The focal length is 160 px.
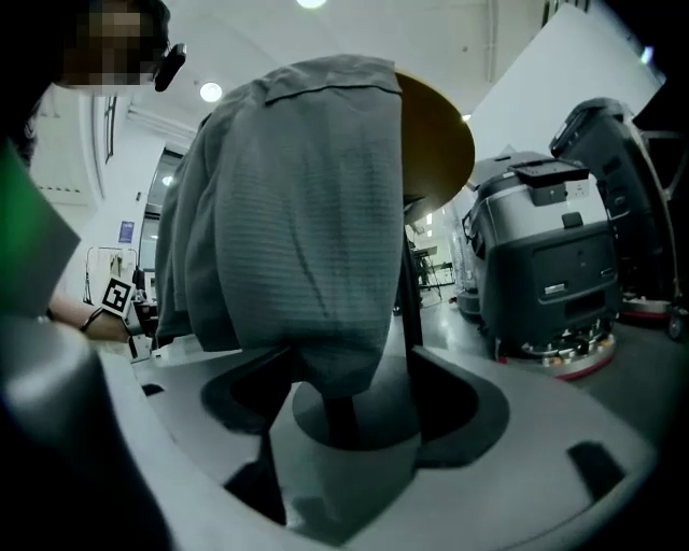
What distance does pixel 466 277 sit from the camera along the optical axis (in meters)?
1.047

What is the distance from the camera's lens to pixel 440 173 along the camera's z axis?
43.0cm

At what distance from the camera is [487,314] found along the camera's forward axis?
54.4 cm

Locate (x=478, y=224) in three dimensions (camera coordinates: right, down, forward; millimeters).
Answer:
(492, -168, 500)

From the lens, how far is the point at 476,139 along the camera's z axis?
2423 millimetres

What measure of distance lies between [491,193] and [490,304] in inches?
16.00

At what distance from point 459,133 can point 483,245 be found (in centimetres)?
40.1

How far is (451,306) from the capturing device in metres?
1.561

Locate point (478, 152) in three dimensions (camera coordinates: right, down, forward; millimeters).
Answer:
(2869, -2556, 2494)

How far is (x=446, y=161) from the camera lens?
37.4 centimetres

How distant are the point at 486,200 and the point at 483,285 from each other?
0.340 metres

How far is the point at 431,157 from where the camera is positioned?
360 mm

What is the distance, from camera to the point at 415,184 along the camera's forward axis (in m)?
0.484

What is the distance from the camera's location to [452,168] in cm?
40.1

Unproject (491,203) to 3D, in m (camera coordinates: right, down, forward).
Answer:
(0.470, -0.213, 0.405)
